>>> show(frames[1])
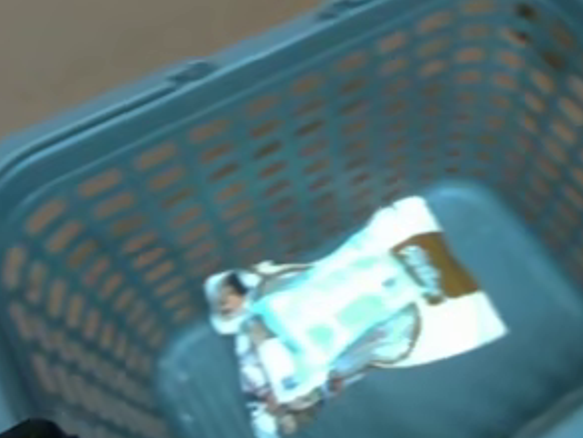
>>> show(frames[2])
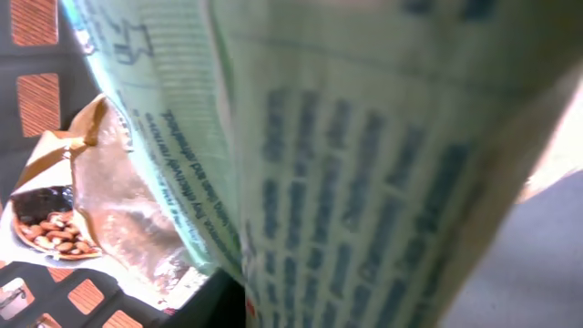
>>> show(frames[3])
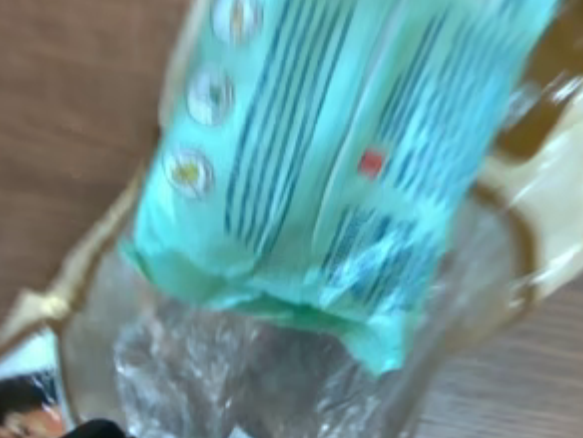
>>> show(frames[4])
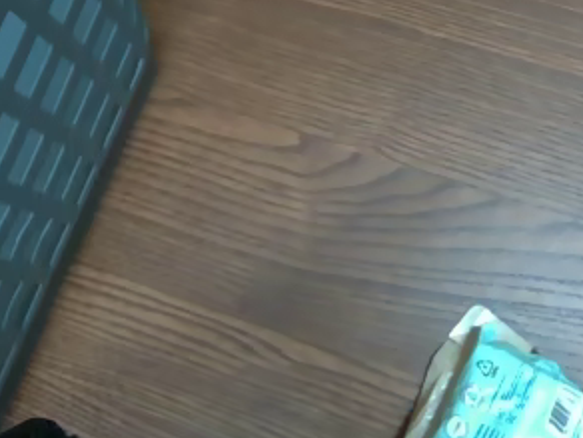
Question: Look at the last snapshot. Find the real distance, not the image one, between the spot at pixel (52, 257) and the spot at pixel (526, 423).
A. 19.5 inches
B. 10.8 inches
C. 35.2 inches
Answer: B

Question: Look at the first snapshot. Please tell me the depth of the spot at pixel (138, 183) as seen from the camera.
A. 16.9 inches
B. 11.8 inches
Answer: A

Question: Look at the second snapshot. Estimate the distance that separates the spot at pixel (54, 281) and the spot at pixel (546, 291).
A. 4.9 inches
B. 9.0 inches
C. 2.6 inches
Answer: B

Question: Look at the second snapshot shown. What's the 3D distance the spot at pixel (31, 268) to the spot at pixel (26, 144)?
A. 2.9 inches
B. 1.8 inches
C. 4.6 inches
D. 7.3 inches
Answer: A

